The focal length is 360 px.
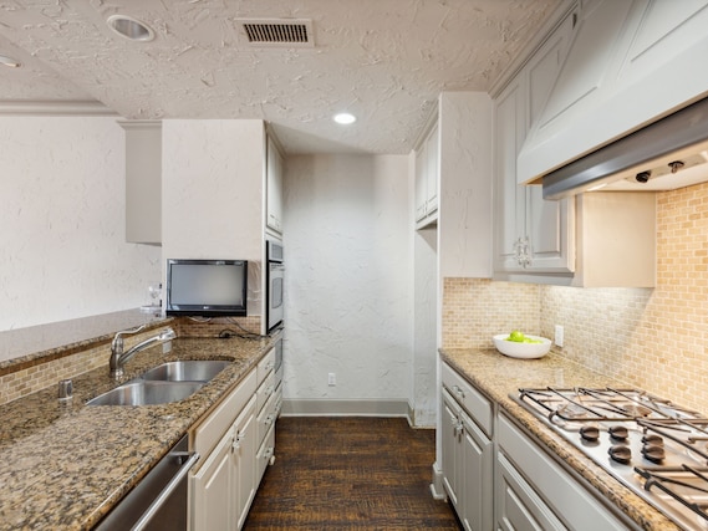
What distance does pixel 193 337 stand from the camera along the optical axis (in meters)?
2.58

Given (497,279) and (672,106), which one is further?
(497,279)

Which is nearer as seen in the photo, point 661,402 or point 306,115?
point 661,402

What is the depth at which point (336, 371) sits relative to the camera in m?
3.47

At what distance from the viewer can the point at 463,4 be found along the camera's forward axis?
1468 millimetres

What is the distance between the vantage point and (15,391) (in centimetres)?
135

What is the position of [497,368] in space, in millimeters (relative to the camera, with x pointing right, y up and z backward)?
(719, -520, -1840)

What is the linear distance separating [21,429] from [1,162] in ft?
9.55

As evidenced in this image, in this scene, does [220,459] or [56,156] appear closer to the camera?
[220,459]

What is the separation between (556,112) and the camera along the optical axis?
1.43m

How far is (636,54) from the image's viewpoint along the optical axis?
102cm

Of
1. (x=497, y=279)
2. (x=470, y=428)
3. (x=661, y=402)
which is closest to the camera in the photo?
(x=661, y=402)

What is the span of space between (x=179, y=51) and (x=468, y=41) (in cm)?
141

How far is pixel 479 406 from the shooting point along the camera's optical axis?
5.45 ft

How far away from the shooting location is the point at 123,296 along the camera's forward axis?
3.03 metres

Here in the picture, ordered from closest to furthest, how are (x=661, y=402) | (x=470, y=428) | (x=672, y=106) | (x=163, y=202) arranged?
(x=672, y=106)
(x=661, y=402)
(x=470, y=428)
(x=163, y=202)

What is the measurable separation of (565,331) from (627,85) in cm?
142

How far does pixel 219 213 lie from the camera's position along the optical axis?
2612 millimetres

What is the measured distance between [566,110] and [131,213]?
277 centimetres

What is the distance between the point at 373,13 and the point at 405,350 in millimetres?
2735

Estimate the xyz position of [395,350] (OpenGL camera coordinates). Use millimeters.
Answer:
(390, -810, -3479)

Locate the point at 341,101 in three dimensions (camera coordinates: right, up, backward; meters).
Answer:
(-0.08, 1.05, -2.32)

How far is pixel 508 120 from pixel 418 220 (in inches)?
47.8
